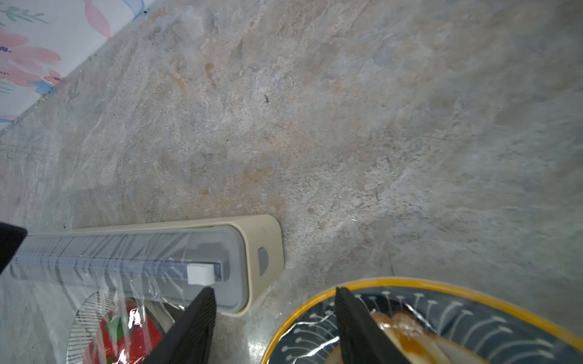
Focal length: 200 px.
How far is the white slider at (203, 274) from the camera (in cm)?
14.1
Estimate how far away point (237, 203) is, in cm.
20.3
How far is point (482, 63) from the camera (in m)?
0.131
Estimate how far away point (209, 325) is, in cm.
8.6
